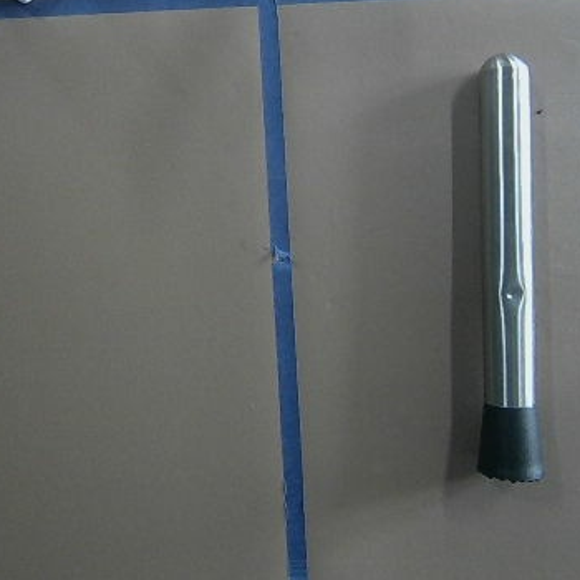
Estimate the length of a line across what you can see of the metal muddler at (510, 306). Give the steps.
True span ≈ 20.7 cm
Opposite edges: (510, 55), (510, 479)
Span in the image = 479 − 55 = 424 px
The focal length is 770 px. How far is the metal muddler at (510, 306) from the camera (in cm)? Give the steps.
Distance from the camera = focal length × true span ÷ span in the image = 770 × 20.7 ÷ 424 = 37.6 cm
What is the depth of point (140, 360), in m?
0.393
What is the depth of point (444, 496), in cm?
39.6
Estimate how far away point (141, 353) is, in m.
0.393
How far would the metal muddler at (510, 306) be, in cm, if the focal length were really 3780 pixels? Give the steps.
Distance from the camera = focal length × true span ÷ span in the image = 3780 × 20.7 ÷ 424 = 184.5 cm
